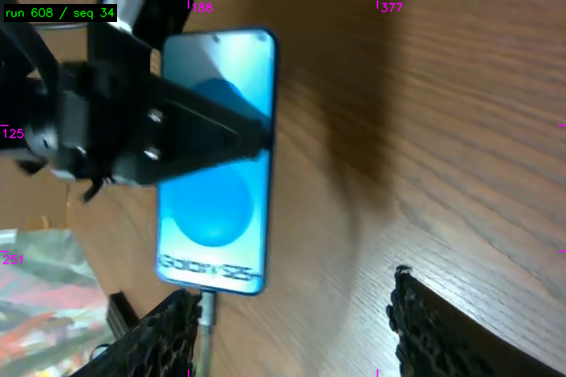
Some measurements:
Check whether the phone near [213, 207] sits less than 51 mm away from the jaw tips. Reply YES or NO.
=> NO
